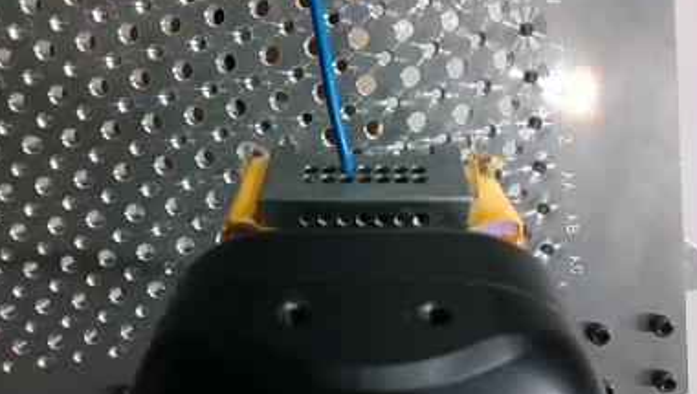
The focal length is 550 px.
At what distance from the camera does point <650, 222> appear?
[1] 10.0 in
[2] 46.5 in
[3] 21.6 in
[1]
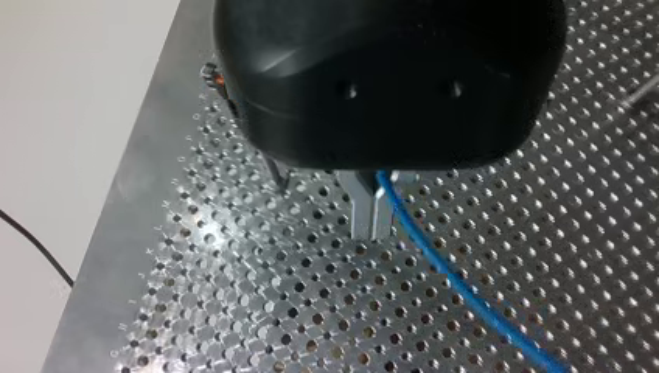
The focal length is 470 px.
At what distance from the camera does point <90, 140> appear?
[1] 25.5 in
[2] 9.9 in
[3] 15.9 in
[3]
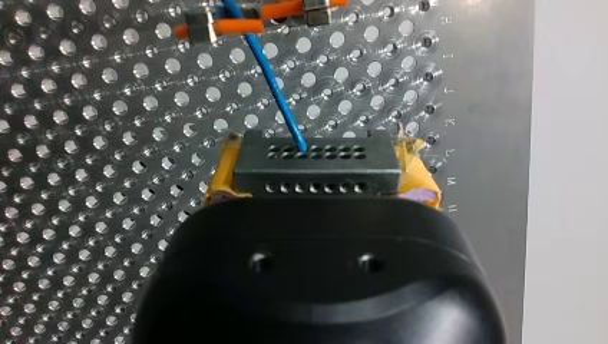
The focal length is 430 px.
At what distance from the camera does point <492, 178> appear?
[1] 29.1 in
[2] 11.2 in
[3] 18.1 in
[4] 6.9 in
[2]
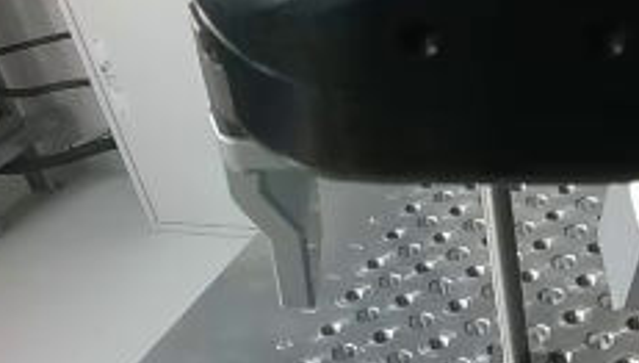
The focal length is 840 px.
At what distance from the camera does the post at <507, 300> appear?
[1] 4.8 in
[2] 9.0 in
[2]
